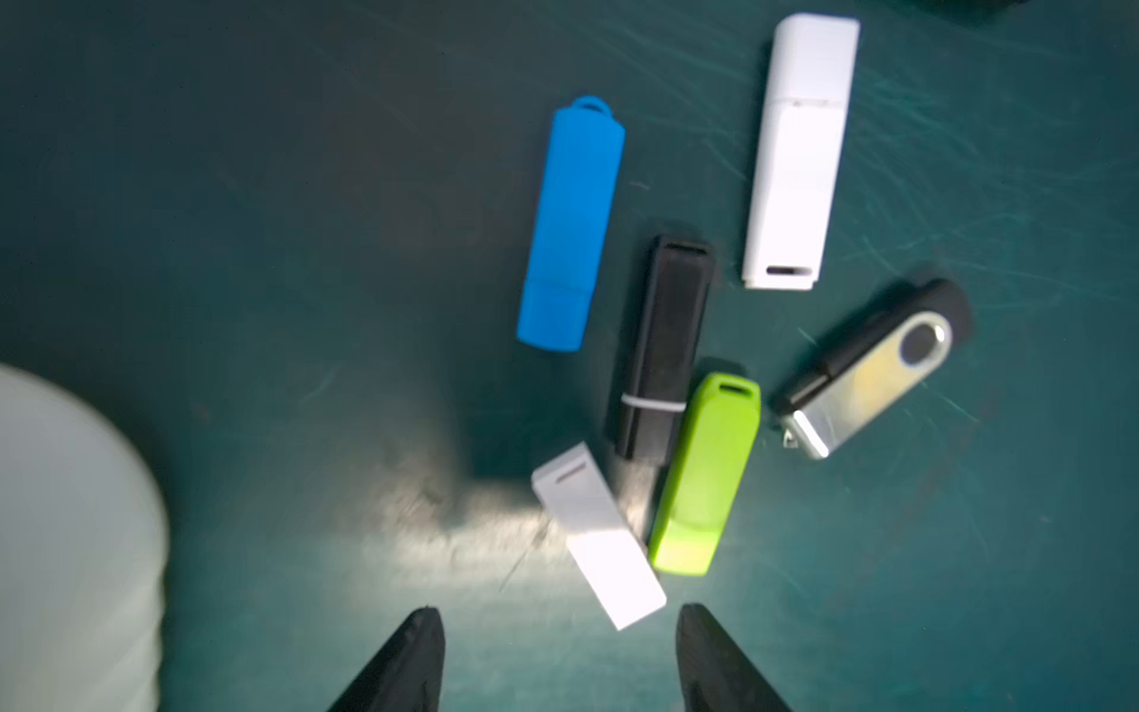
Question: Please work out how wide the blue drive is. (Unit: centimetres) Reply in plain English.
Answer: The blue drive is approximately 1.7 cm in width.

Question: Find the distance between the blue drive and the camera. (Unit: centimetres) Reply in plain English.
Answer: From where the picture was taken, the blue drive is about 9.2 cm away.

